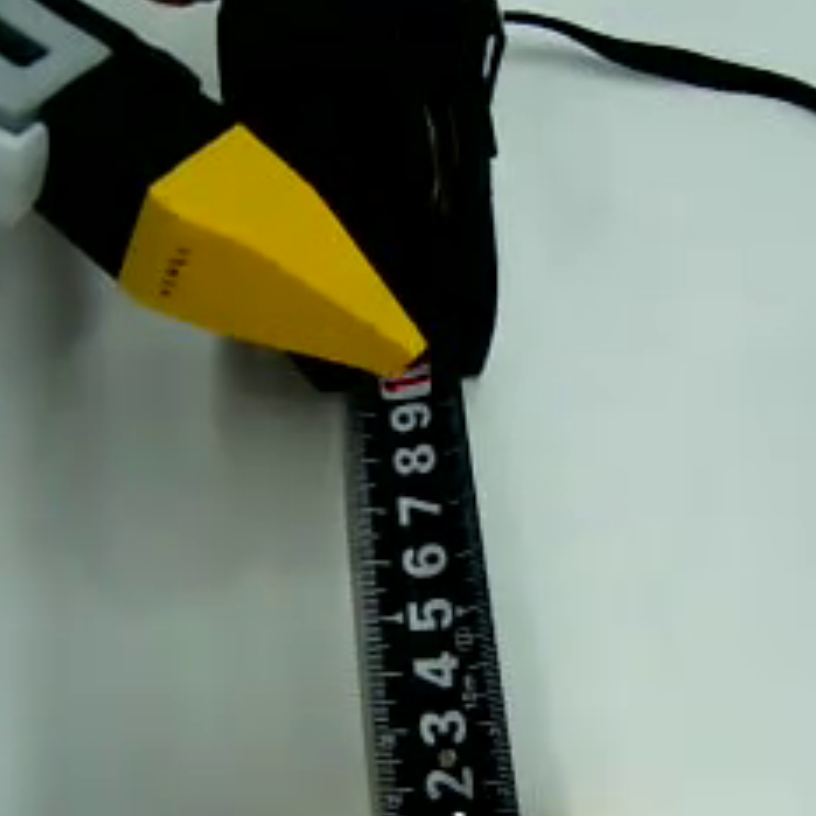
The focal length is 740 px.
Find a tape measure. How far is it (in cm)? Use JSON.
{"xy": [446, 810], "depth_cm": 10.9}
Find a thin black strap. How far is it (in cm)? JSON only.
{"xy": [642, 57], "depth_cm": 18.5}
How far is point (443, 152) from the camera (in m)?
0.11
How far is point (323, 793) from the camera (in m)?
0.13
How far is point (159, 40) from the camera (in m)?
0.22
